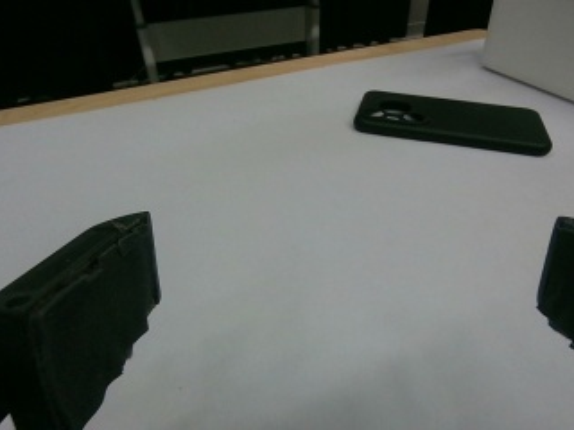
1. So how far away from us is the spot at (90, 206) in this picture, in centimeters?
That's 26.7 cm.
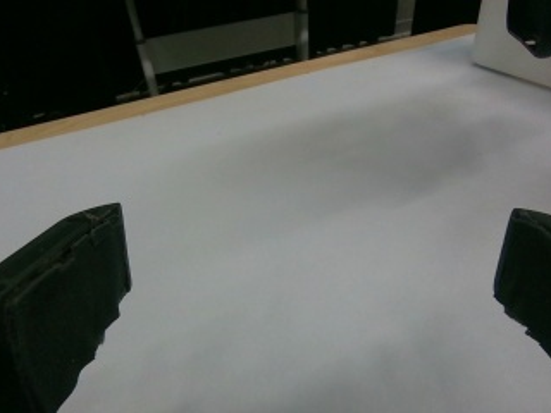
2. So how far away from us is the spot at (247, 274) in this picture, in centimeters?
That's 21.1 cm.
